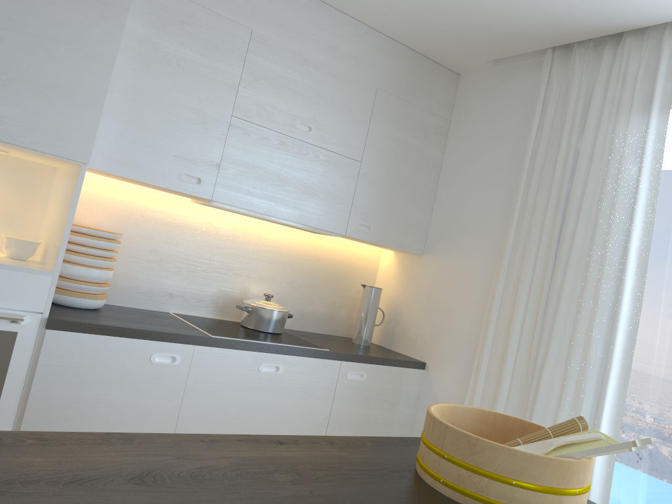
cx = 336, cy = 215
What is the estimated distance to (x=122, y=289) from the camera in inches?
114

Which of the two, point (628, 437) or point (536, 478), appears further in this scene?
point (628, 437)

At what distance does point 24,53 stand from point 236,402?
5.49ft

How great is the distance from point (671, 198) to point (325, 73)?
5.70 feet

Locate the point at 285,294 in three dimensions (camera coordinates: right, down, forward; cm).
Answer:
(-30, 47, 344)

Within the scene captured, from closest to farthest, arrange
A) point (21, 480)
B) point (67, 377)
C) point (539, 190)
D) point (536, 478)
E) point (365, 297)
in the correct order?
point (21, 480) → point (536, 478) → point (67, 377) → point (539, 190) → point (365, 297)

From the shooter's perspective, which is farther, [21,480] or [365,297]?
[365,297]

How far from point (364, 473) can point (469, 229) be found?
7.21ft

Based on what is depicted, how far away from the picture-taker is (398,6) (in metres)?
2.90

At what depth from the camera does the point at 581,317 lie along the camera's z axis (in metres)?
2.51

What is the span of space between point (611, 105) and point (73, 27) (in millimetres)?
2307

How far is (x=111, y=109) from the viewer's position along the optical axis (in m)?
2.46

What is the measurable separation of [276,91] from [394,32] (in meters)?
0.80

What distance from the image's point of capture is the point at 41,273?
218 centimetres

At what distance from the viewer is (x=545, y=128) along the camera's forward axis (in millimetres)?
2944

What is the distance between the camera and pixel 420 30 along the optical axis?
10.2 ft

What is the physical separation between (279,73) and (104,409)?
1720mm

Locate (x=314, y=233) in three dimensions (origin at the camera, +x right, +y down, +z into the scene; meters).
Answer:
(-0.13, 0.11, 3.53)

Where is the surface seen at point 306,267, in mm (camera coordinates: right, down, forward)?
(-180, 315, 3510)

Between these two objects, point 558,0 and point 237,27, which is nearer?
point 558,0

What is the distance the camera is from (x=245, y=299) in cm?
329

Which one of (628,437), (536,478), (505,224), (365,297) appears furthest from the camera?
(365,297)

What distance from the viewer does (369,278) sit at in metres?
3.79
